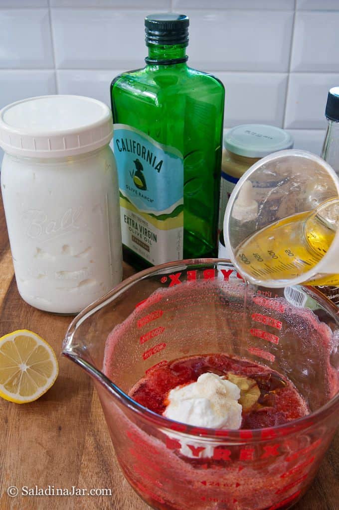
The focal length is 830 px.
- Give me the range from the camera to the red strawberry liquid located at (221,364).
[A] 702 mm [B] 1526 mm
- [A]
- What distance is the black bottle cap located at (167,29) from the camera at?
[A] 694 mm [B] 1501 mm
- [A]
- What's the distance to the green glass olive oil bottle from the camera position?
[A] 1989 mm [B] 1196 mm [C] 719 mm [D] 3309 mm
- [C]
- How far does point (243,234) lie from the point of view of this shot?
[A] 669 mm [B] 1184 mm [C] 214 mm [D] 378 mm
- [A]
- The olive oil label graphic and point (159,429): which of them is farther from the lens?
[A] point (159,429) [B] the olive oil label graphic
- [B]
